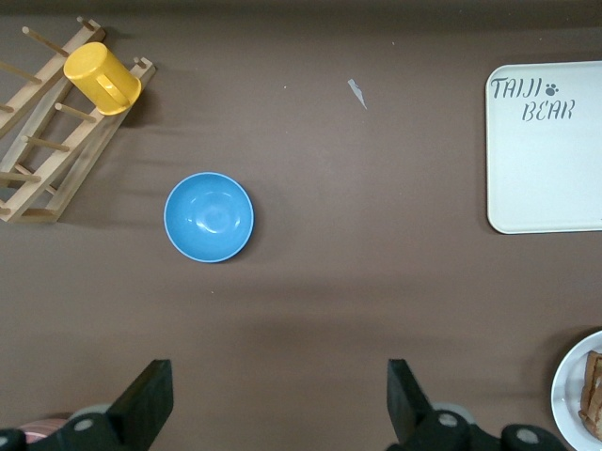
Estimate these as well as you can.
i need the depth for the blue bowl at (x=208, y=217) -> It's about 577 mm away.
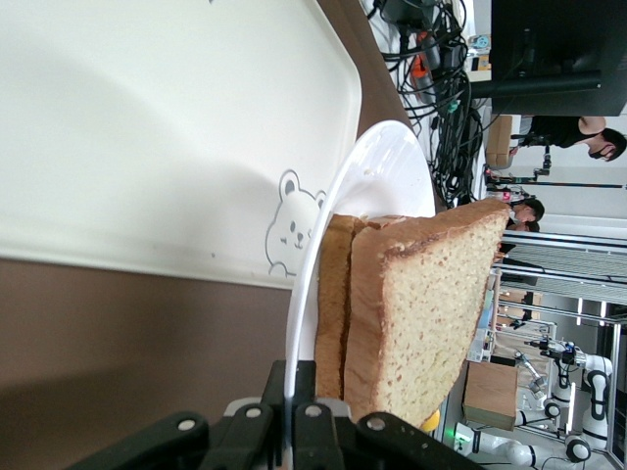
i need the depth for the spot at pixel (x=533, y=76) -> It's about 838 mm away.
